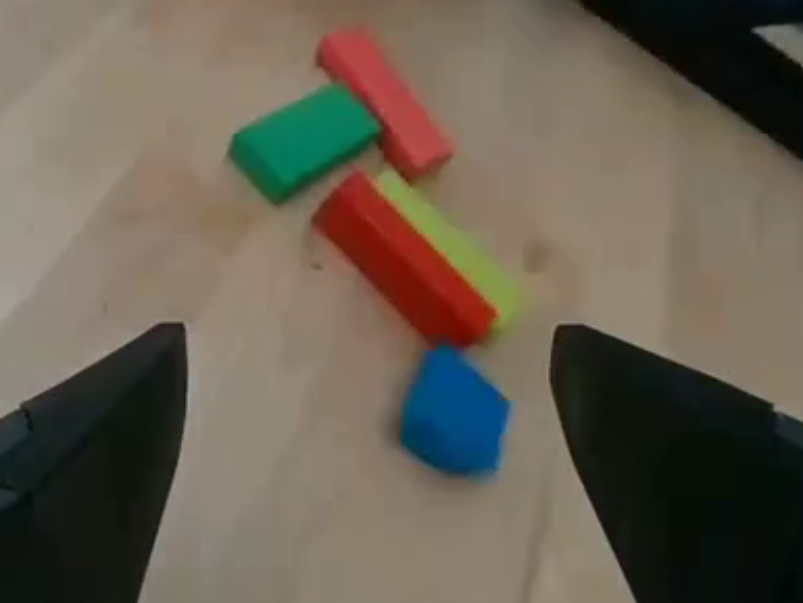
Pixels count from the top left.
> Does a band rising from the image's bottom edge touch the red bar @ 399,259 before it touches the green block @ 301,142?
yes
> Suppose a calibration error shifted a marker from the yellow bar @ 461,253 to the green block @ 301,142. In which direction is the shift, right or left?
left
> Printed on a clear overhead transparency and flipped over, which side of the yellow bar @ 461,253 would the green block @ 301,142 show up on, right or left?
right
